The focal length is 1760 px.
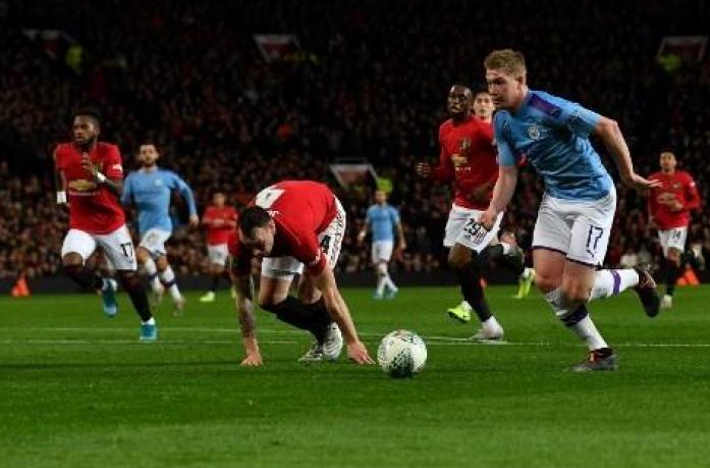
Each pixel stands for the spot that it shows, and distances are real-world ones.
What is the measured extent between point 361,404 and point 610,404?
152 cm

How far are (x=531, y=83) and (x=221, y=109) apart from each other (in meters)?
8.20

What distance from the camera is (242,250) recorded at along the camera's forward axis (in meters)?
12.9

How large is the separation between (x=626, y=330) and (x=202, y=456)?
1135cm

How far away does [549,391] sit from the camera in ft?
37.4

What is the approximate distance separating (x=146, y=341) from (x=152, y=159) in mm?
9865

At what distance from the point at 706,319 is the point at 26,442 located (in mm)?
13723

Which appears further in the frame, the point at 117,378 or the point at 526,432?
the point at 117,378

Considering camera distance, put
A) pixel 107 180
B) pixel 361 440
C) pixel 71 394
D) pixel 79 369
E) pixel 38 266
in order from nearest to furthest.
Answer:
1. pixel 361 440
2. pixel 71 394
3. pixel 79 369
4. pixel 107 180
5. pixel 38 266

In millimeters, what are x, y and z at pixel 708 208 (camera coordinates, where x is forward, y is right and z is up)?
(41465, 8343, 601)

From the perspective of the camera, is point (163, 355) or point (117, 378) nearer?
point (117, 378)

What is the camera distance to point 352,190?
44.3 metres

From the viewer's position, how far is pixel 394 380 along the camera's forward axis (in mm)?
12346

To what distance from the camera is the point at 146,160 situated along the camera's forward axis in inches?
1094

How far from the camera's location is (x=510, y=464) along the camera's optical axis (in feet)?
26.0

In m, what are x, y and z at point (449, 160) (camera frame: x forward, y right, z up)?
(18.01, 0.97, 0.75)

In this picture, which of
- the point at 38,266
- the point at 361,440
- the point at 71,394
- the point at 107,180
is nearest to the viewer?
the point at 361,440

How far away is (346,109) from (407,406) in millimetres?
36528

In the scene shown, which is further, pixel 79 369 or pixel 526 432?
pixel 79 369

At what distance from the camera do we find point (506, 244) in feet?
63.5

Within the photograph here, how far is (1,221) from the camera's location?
128ft

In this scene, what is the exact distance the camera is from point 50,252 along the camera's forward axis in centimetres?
3903

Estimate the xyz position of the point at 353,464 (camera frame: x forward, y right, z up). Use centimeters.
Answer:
(803, 0, -105)
